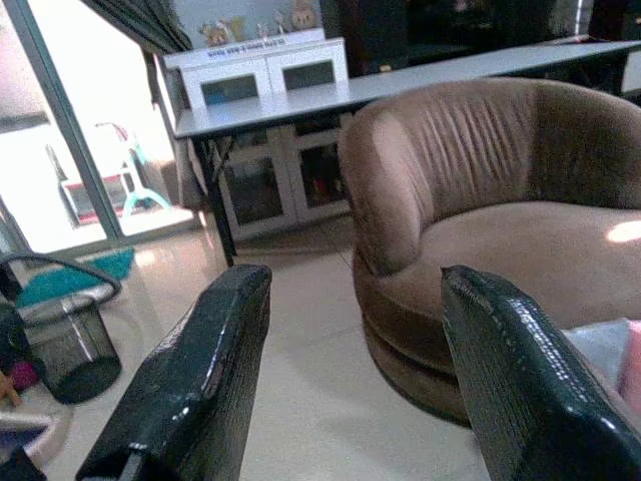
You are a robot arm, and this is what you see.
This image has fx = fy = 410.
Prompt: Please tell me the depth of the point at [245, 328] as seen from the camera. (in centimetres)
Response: About 7.3 cm.

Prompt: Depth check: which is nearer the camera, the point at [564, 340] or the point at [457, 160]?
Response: The point at [564, 340].

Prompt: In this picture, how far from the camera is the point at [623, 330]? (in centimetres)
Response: About 70.7 cm.

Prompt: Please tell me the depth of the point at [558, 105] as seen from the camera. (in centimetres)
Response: About 111.2 cm.

